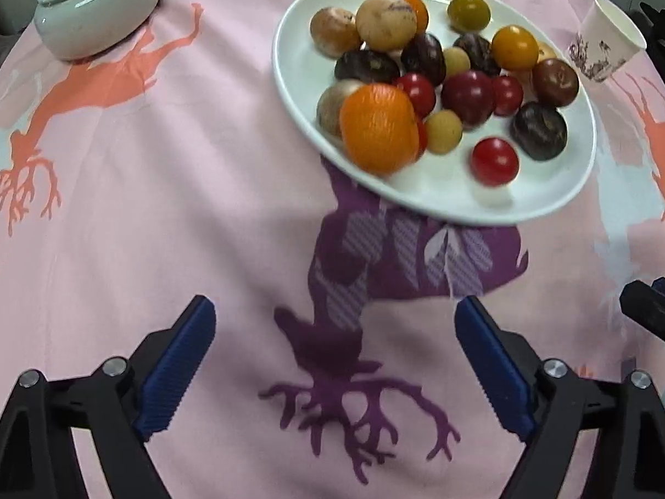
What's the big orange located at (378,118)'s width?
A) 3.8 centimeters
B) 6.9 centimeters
A
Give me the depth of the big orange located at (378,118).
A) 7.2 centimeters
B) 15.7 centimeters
B
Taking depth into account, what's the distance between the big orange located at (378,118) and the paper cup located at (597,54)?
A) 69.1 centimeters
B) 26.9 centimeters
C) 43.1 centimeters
B
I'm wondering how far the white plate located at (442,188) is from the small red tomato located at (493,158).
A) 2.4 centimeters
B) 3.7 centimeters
B
